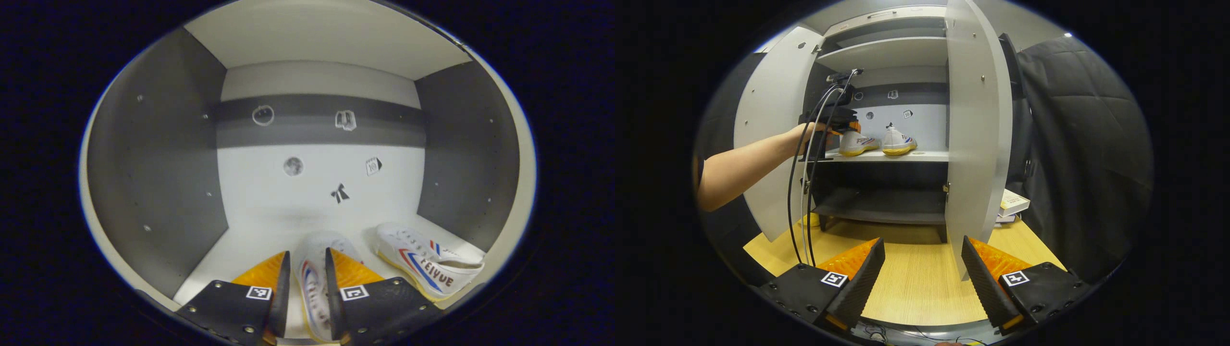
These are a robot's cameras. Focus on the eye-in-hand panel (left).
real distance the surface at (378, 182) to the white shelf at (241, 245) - 35.9 cm.
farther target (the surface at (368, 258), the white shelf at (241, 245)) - The white shelf at (241, 245).
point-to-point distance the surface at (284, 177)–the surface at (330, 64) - 33.8 cm.
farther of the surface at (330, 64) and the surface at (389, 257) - The surface at (330, 64).
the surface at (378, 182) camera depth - 35.1 cm.
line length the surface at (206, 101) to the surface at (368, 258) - 47.4 cm.
